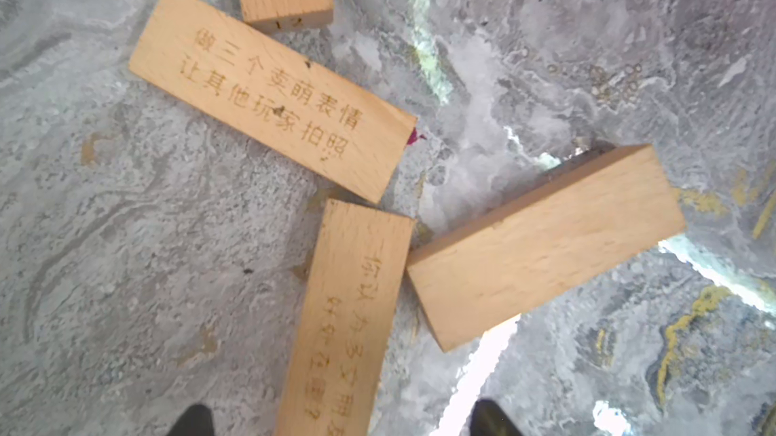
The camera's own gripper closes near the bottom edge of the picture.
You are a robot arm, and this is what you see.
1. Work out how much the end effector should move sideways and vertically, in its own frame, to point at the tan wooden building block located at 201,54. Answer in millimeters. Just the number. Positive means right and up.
-37, 58
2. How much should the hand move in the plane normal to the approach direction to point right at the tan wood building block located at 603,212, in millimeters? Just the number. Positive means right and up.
71, 21
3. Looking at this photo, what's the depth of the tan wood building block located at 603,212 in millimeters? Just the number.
125
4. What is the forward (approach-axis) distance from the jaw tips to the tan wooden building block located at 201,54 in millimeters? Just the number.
57
